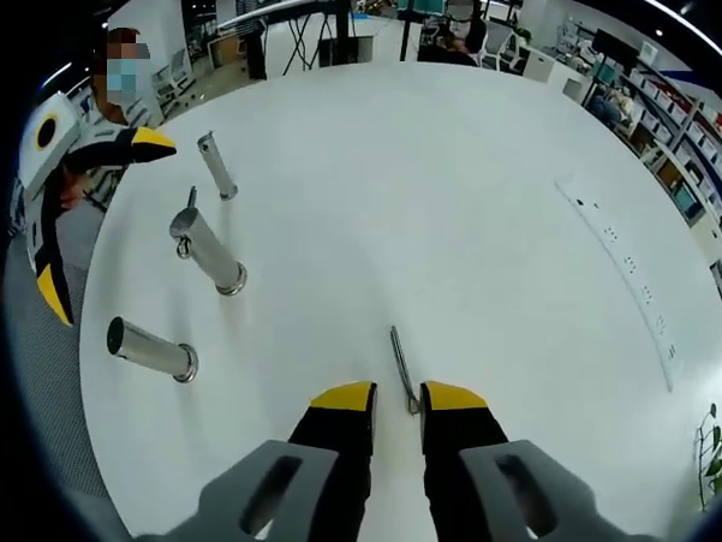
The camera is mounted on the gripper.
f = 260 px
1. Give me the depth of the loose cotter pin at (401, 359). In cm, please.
13.5cm
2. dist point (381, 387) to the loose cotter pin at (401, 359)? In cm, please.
1.9cm
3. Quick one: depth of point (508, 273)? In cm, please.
16.1cm
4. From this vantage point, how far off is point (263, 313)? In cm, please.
15.1cm
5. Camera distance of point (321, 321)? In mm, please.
148mm
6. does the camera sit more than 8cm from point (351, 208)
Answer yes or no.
yes
